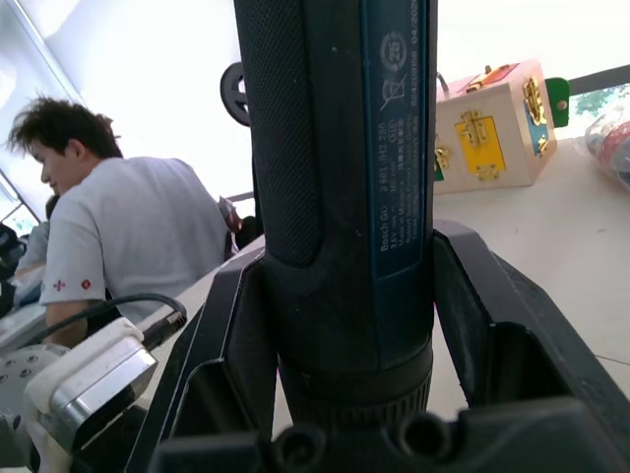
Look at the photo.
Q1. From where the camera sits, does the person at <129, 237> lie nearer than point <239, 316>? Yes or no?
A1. no

